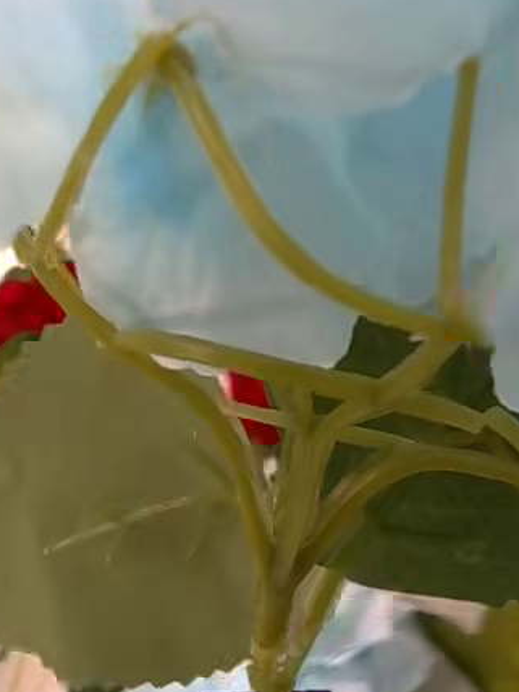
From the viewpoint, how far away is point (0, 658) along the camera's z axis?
456 mm

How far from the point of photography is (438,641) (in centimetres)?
26.1

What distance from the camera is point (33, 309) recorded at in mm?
495

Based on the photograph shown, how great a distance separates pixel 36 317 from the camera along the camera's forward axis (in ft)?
1.617

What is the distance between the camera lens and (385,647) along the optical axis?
0.230 meters

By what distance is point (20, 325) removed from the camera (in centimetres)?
50.0

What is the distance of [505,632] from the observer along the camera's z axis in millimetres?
246
